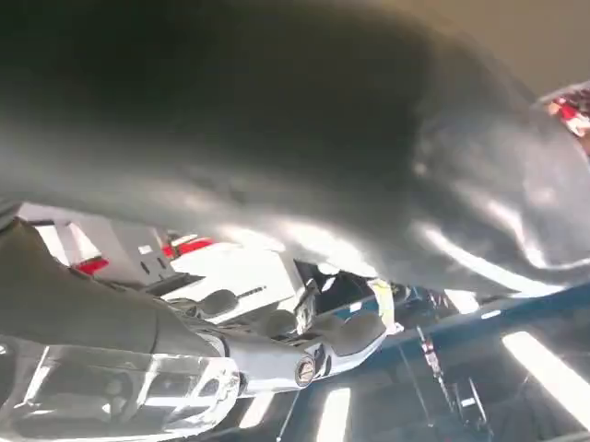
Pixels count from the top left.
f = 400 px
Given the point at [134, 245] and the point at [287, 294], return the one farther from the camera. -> The point at [287, 294] lies farther out.
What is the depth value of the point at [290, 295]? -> It's roughly 6.20 m from the lens.
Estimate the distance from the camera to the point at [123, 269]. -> About 1.29 m from the camera.
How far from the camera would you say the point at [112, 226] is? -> Estimated at 1.28 m.
